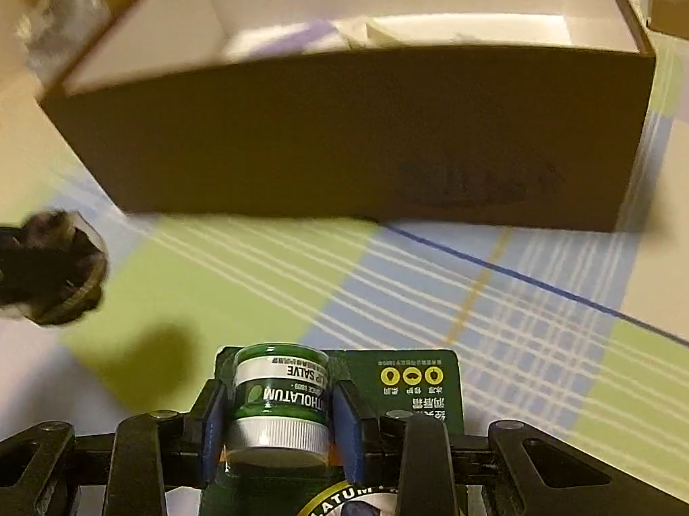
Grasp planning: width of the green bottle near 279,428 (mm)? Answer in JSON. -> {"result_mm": 24}
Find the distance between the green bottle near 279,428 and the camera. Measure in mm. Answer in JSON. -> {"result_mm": 118}
